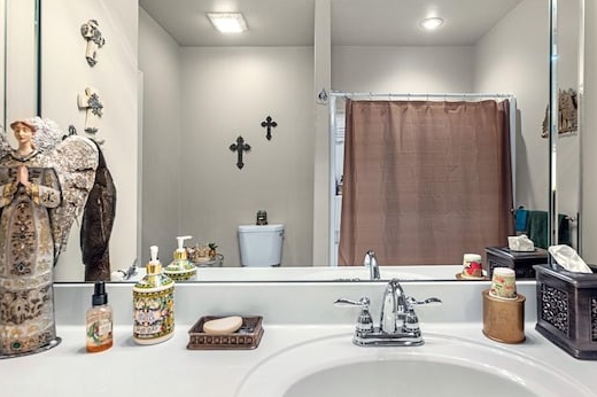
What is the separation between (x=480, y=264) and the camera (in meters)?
0.93

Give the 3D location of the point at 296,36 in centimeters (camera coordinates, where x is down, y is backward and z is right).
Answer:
(-52, -101, 0)

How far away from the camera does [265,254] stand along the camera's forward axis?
3.31 feet

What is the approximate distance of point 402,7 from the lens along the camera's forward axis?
982 millimetres

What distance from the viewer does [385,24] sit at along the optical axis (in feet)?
3.28

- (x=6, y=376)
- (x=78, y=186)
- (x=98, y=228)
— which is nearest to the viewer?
(x=6, y=376)

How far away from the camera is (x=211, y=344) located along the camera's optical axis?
76 centimetres

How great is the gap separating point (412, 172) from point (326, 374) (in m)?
0.64

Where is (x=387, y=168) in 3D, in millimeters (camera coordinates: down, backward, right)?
(-101, -1026, 295)

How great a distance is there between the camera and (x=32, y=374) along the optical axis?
2.24 feet

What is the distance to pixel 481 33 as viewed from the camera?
0.94 m

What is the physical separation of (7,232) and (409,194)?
1.01 m

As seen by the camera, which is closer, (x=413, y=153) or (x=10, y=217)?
(x=10, y=217)

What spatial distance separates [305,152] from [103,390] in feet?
2.44

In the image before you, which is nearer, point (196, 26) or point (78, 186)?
point (78, 186)

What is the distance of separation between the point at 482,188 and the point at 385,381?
0.64m

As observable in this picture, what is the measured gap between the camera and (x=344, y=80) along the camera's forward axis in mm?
1016

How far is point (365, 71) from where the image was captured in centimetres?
101

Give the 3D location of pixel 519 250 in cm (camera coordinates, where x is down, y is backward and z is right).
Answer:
(16, -91, 66)

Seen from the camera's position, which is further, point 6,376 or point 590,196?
point 590,196

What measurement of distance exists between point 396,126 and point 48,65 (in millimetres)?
1038

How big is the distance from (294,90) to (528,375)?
933mm

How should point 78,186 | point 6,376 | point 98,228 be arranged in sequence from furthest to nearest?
point 98,228
point 78,186
point 6,376
